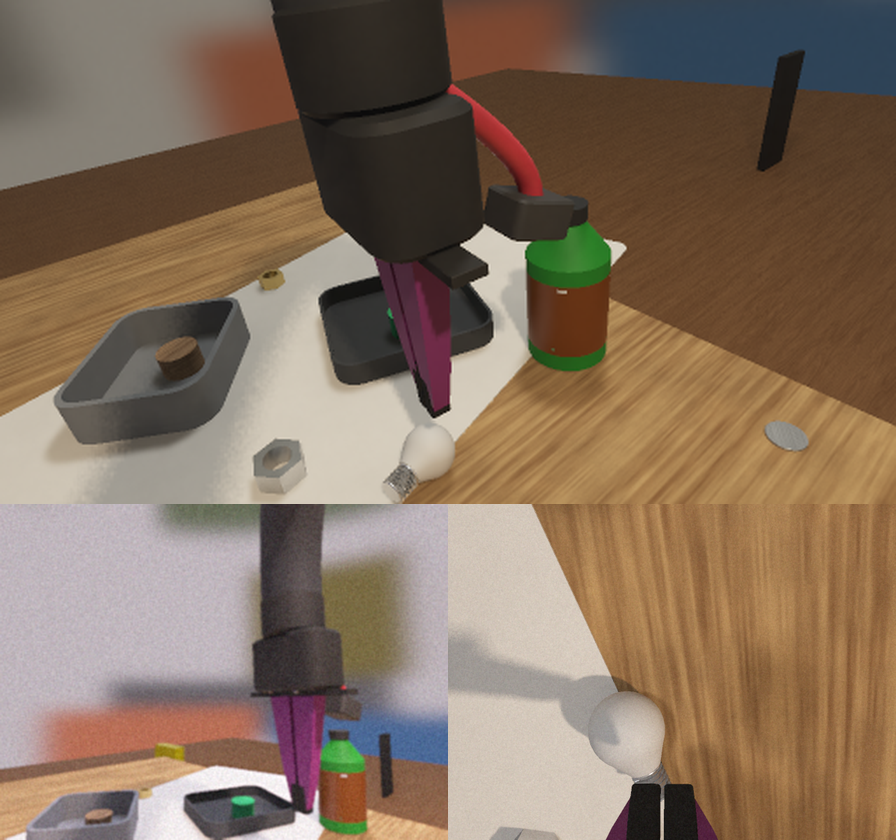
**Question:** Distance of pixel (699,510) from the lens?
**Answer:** 151 mm.

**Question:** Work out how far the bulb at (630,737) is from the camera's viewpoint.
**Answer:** 142 mm.

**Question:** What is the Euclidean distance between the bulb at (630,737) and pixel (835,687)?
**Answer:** 109 mm.

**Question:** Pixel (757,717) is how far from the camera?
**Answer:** 182 mm.

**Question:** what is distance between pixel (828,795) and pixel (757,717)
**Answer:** 66 mm.

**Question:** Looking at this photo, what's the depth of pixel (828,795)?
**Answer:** 198 mm.

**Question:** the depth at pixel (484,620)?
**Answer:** 160 mm.

